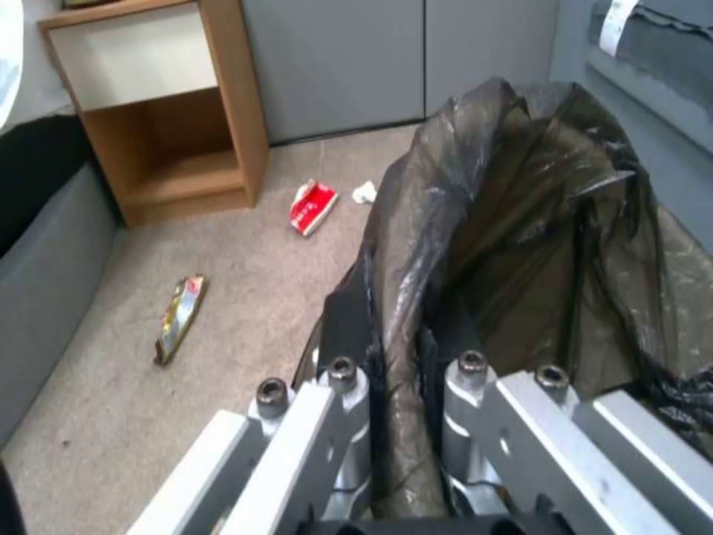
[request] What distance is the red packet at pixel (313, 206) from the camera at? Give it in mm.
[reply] Roughly 1009 mm.
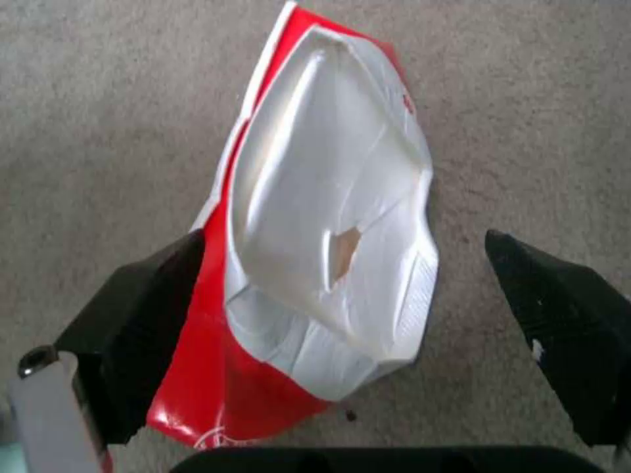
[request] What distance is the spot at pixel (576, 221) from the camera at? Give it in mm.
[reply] Roughly 145 mm.
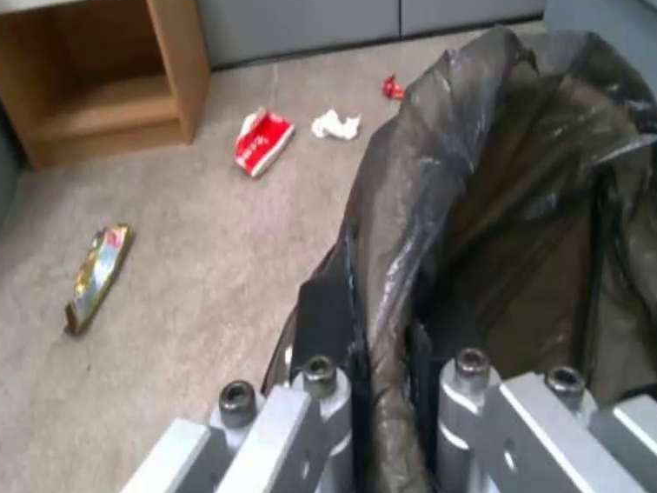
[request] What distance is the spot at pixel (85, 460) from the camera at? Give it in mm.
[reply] Roughly 583 mm.
